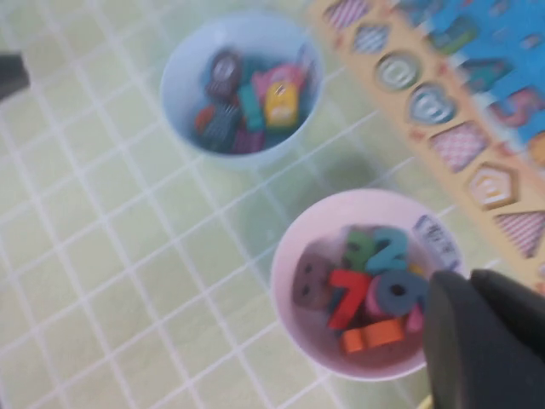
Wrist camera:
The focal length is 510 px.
The camera's distance to the pale pink bowl at (289, 264) comes out to 358 mm.
The camera sees the surface at (22, 58) at a depth of 498 mm.
The camera sees the surface at (157, 324) at a depth of 387 mm.
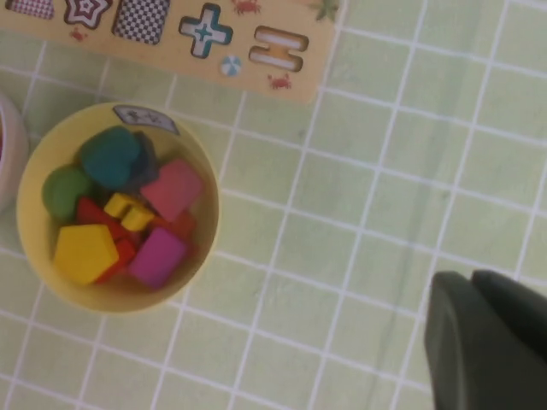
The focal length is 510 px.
The camera's distance to the yellow bowl at (206, 231) comes out to 339 mm.
The camera sees the surface at (383, 141) at a depth of 330 mm.
The camera sees the surface at (70, 381) at a depth of 349 mm.
